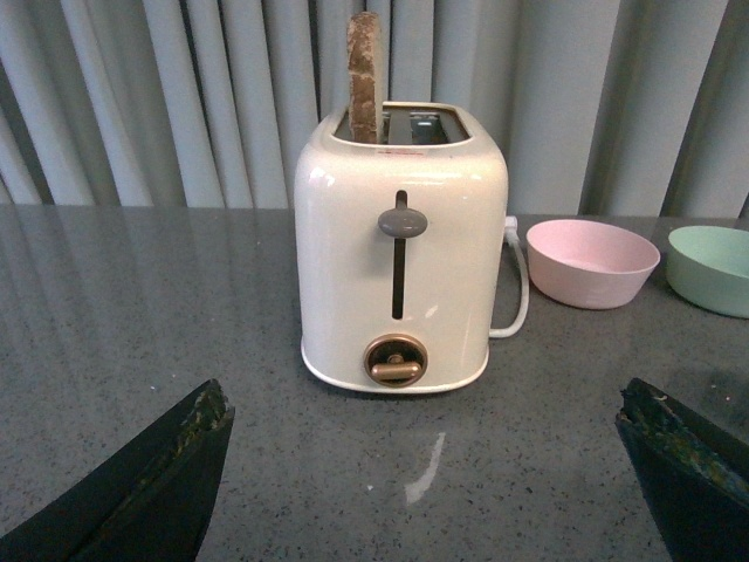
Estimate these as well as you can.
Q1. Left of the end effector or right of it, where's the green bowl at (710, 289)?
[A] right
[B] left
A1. A

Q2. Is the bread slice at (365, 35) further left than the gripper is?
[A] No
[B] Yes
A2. B

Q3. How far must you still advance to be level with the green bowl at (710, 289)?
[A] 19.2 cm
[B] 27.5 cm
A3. B

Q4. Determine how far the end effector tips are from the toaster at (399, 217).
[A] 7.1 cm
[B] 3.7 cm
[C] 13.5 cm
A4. C

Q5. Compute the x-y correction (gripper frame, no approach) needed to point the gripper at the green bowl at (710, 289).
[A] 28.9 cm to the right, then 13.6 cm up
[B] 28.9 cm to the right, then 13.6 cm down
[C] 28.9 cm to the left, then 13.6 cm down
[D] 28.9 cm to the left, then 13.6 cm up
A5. B

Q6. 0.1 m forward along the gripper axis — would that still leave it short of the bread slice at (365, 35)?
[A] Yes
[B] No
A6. A

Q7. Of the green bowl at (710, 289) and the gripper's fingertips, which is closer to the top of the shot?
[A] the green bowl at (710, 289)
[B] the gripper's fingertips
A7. A

